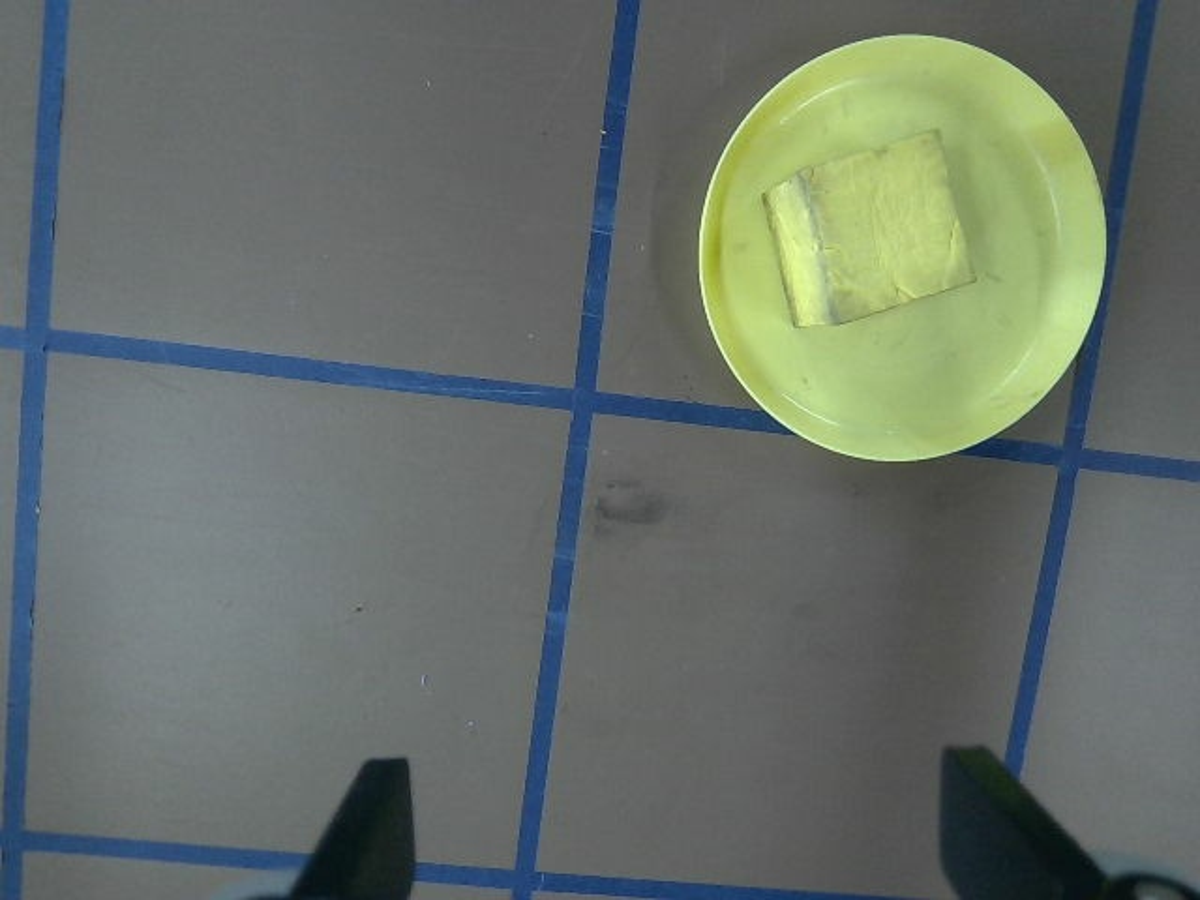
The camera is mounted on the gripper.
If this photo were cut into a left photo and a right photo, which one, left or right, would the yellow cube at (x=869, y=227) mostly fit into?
right
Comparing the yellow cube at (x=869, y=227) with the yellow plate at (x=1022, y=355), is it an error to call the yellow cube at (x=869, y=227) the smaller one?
no
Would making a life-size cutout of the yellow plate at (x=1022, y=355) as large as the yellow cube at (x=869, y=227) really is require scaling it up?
no
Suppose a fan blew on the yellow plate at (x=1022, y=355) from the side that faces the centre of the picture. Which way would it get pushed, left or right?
right
